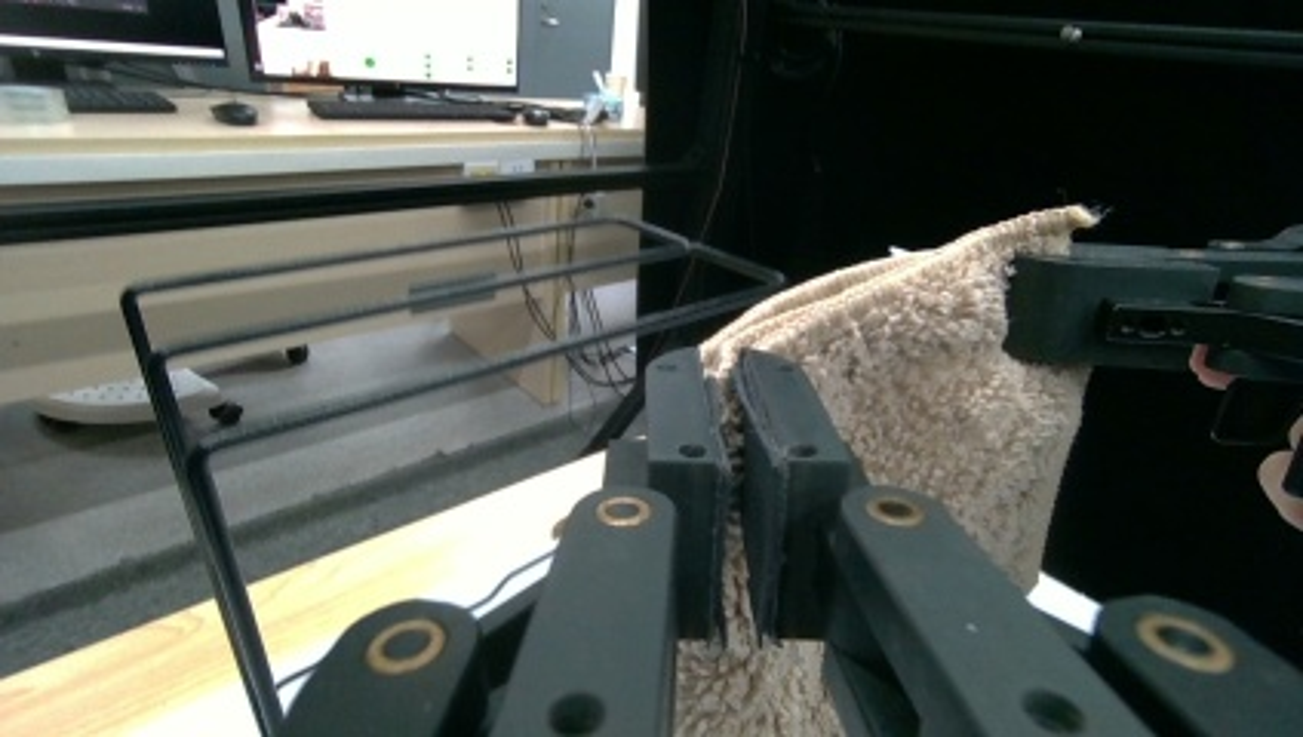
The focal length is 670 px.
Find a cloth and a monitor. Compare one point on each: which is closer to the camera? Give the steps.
Cloth: at (957, 419), depth ≈ 15.5 cm
Monitor: at (367, 44), depth ≈ 149.2 cm
Depths: 15.5 < 149.2
Closer to the camera: cloth
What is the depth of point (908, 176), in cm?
129.2
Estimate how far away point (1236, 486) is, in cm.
94.6
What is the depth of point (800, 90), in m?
1.396
